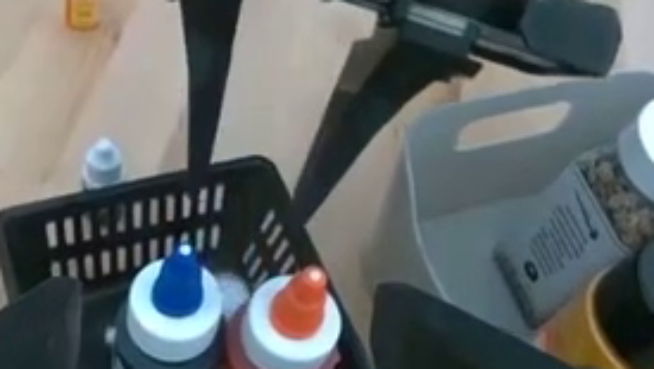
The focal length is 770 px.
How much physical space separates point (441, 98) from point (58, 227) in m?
0.228

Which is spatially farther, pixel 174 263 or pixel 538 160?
pixel 538 160

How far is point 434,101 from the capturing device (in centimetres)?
42.7

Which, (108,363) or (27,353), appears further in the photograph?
(108,363)

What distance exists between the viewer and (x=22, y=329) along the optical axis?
0.267ft

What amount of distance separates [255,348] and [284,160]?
0.554 feet

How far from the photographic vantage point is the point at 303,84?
1.355 feet

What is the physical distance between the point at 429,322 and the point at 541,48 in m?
0.169

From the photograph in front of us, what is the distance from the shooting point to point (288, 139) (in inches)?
15.32

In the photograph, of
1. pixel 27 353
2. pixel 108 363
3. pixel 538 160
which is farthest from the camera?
pixel 538 160

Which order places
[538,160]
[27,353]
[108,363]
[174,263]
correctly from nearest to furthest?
1. [27,353]
2. [174,263]
3. [108,363]
4. [538,160]

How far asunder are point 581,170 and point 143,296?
0.569 ft

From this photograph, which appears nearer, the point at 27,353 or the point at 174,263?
the point at 27,353

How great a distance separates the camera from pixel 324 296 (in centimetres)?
22.1

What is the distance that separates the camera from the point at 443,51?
243 millimetres

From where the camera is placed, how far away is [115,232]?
29.5 centimetres

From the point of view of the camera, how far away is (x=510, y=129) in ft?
1.325

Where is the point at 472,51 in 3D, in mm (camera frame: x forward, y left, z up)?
(248, -42, 41)

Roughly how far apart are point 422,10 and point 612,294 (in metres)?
0.104

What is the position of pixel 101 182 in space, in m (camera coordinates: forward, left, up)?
(0.313, 0.095, 0.001)

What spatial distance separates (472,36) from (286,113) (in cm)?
16.7

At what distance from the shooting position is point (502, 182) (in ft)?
1.223

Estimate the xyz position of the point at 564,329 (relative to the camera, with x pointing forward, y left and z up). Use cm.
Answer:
(27.5, -7.6, -4.8)
